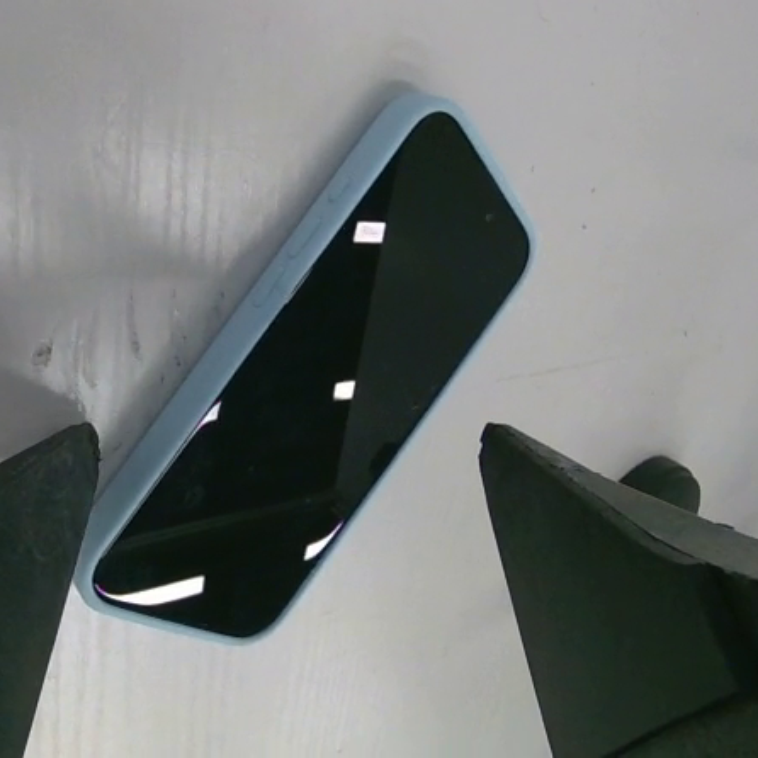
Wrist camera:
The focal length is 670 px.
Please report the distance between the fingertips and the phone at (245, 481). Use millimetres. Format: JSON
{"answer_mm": 27}
